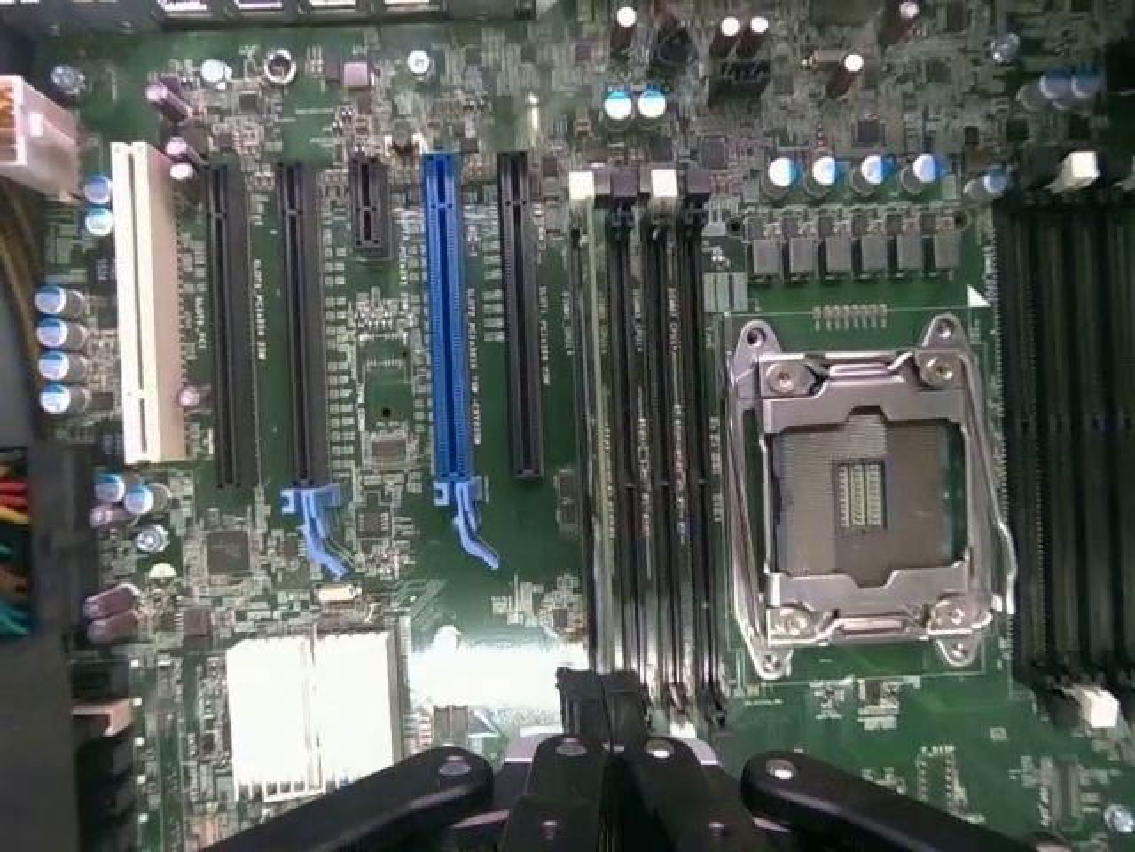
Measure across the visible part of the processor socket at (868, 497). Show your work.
Real size ≈ 8.3 cm
Edge pixels: (859, 352), (877, 641)
Size in the image = √((877 - 859)² + (641 - 352)²) = 290 px
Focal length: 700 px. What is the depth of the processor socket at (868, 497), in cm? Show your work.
Distance = focal length × real size / size in the image = 700 × 8.3 / 290 = 20.0 cm
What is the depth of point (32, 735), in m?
0.162
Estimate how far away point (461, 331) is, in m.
0.195
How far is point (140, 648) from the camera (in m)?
0.198
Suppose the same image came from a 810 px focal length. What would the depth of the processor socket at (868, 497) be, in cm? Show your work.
Distance = focal length × real size / size in the image = 810 × 8.3 / 290 = 23.2 cm
